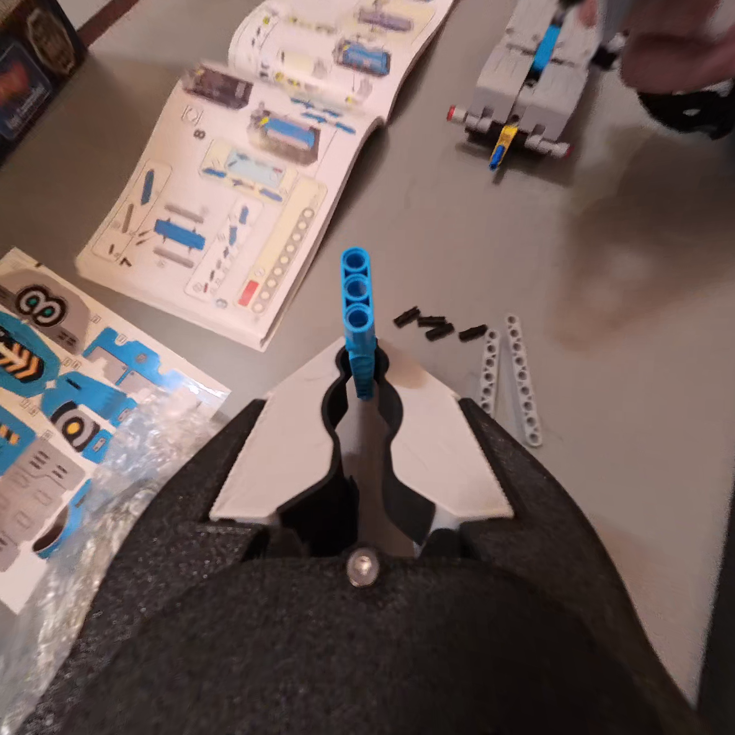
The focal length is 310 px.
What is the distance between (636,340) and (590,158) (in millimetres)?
133

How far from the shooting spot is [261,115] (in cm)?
19.4

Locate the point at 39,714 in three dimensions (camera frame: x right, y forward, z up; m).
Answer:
(-0.043, 0.040, -0.046)

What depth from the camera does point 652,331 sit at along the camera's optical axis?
0.579 ft

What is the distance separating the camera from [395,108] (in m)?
0.22

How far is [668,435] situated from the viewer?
16.1cm

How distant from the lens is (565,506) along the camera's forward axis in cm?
6.5

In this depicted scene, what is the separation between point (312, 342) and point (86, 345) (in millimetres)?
127

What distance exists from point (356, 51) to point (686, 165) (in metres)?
0.24

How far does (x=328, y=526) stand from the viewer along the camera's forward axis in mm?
146

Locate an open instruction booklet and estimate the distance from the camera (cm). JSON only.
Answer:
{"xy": [238, 179], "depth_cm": 19.1}

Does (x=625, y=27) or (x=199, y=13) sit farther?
(x=199, y=13)

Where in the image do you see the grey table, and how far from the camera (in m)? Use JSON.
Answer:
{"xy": [477, 238], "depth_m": 0.194}

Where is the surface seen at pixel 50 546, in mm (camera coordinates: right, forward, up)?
(-150, 146, -85)

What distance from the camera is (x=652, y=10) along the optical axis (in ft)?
0.38

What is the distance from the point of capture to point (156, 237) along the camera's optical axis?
0.19m

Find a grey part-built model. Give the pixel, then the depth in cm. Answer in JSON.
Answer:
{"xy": [525, 91], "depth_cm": 17.6}

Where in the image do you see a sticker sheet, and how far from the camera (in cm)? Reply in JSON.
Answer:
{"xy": [59, 358], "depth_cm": 17.1}

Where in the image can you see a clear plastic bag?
(119, 477)

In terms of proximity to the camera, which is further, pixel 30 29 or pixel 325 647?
pixel 30 29

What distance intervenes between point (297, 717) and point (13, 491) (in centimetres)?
20.4

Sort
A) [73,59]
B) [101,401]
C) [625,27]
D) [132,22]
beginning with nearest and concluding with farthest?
[625,27], [101,401], [73,59], [132,22]
